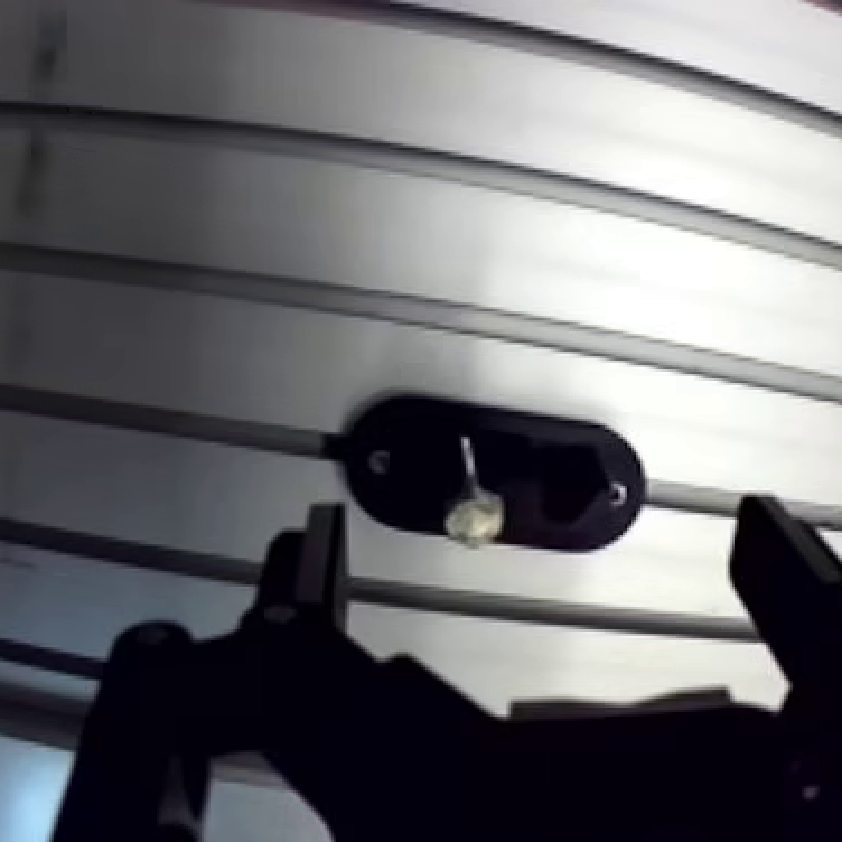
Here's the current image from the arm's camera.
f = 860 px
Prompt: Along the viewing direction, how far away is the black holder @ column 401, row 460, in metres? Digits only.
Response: 0.282

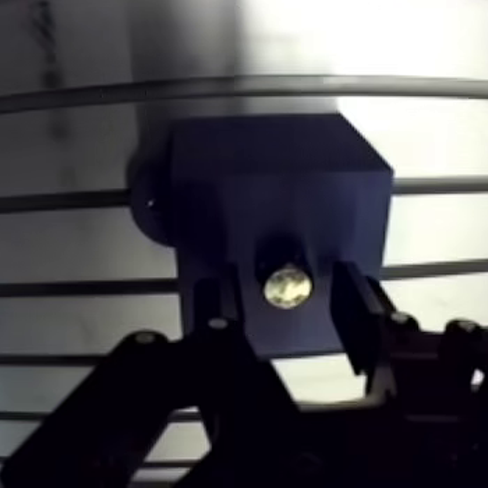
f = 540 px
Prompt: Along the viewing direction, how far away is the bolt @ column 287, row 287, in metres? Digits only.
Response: 0.179

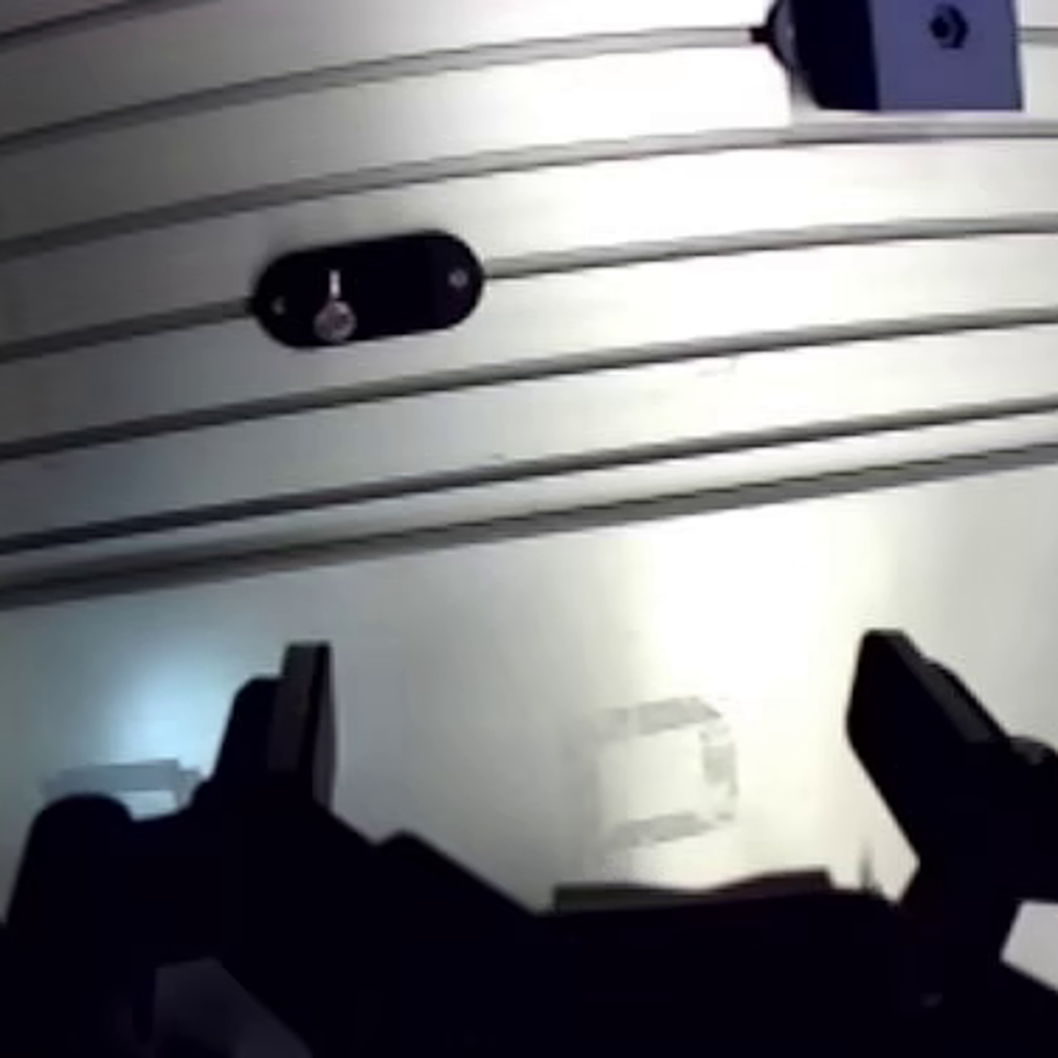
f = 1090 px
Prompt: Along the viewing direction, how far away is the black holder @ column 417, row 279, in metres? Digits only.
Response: 0.474

